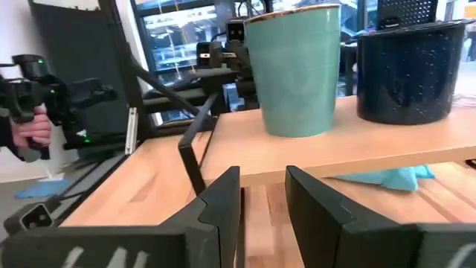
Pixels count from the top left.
- What's the remaining forward stroke to the teal mug? No need to be exact.
- about 5 inches
- Is the gripper to the left of the teal mug in the image? (Y/N)
- Y
